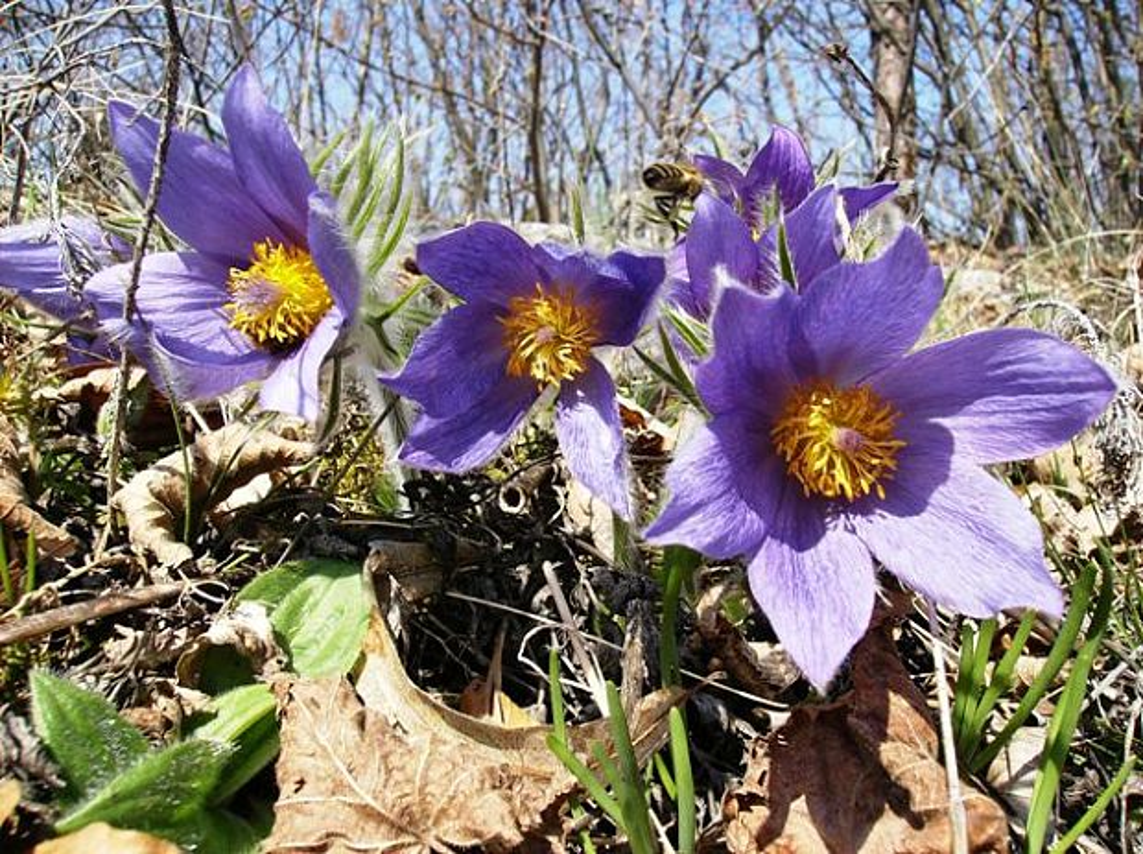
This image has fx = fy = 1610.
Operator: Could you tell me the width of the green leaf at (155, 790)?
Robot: 1.0 centimetres
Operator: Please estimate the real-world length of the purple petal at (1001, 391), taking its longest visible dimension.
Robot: 3.4 centimetres
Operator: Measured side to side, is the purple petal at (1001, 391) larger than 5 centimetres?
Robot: No
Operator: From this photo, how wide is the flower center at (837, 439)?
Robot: 1.8 centimetres
